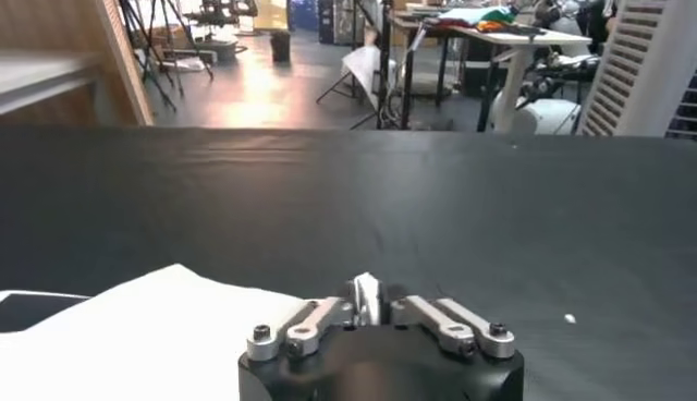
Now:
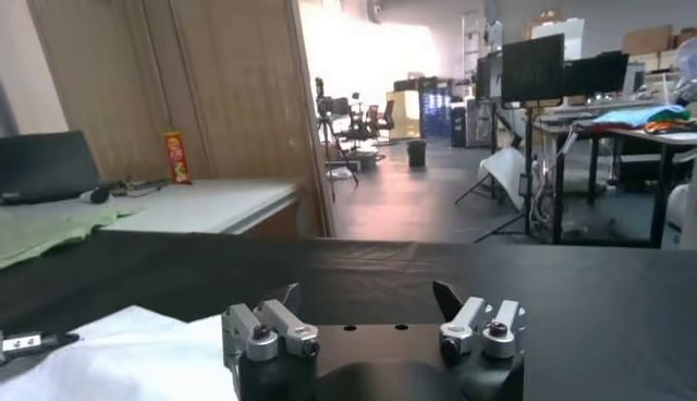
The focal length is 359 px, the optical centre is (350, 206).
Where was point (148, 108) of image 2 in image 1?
out of view
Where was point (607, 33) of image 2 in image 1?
out of view
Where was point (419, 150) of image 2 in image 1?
[283, 43]
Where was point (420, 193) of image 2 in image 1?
[283, 90]
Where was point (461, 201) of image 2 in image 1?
[322, 99]
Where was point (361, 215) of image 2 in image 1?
[215, 113]
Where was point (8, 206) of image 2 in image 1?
out of view
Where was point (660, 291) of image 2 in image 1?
[429, 170]
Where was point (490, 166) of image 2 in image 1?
[351, 63]
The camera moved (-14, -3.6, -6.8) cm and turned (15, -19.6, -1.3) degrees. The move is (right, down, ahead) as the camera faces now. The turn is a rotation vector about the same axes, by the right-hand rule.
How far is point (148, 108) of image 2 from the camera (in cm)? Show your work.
Same point in image 1: out of view, so can't triangulate
Depth ≈ 167.8 cm
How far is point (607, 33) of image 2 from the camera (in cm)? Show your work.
Same point in image 1: out of view, so can't triangulate
Depth ≈ 566.5 cm
